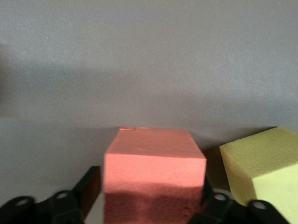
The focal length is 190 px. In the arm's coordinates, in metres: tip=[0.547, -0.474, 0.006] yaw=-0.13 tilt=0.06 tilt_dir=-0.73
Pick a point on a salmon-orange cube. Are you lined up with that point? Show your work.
Salmon-orange cube: at (154, 177)
Going straight down, the gripper lands at: (146, 180)
Offset right in the image ~ 0.005 m
Offset up in the image ~ 0.029 m
Image right, in the arm's axes = (cos(yaw), sin(yaw)) = (cos(-0.13), sin(-0.13)) = (0.992, -0.130)
Image up, in the arm's axes = (-sin(yaw), cos(yaw)) = (0.130, 0.992)
Move = offset right * image right + offset up * image up = 0.005 * (0.992, -0.130) + 0.029 * (0.130, 0.992) = (0.009, 0.028) m
Goal = tip + move = (0.547, -0.474) + (0.009, 0.028) = (0.556, -0.446) m
Distance to move = sqrt(0.009**2 + 0.028**2) = 0.029 m
Lined up (within 0.02 m)? 0.029 >= 0.02, so no
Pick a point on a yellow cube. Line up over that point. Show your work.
Yellow cube: at (275, 172)
Going straight down, the gripper lands at: (146, 180)
Offset right in the image ~ 0.081 m
Offset up in the image ~ 0.026 m
Image right, in the arm's axes = (cos(yaw), sin(yaw)) = (cos(-0.13), sin(-0.13)) = (0.992, -0.130)
Image up, in the arm's axes = (-sin(yaw), cos(yaw)) = (0.130, 0.992)
Move = offset right * image right + offset up * image up = 0.081 * (0.992, -0.130) + 0.026 * (0.130, 0.992) = (0.084, 0.015) m
Goal = tip + move = (0.547, -0.474) + (0.084, 0.015) = (0.631, -0.459) m
Distance to move = sqrt(0.084**2 + 0.015**2) = 0.085 m
Already lined up (within 0.02 m)? 0.085 >= 0.02, so no
